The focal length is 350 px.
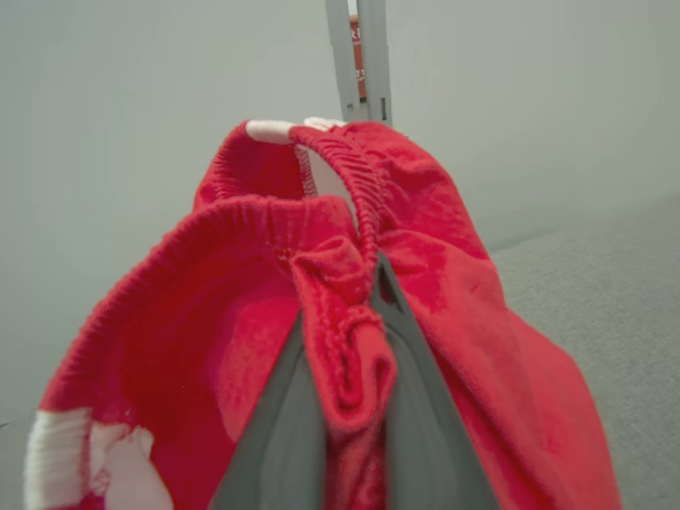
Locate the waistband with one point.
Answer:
(240,212)

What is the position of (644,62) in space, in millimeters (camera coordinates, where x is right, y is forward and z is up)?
(586, 626, 370)

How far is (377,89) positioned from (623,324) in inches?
17.12

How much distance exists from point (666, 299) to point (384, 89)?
1.431ft

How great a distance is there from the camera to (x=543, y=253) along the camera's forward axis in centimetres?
39.8

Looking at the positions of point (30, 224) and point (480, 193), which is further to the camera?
point (480, 193)

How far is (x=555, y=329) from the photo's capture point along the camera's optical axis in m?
0.301

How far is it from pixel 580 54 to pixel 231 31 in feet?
1.924

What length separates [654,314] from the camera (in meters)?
0.297

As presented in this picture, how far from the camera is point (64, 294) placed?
567 millimetres

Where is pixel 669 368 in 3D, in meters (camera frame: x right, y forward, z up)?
(0.249, 0.254, -0.087)

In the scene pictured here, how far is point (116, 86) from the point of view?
1.412 ft

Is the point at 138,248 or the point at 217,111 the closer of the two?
the point at 217,111

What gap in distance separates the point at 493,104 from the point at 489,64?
67 mm

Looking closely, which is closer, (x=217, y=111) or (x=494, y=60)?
(x=217, y=111)

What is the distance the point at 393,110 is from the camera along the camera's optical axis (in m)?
0.549

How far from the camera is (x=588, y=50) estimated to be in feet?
1.906

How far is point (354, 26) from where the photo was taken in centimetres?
47.7
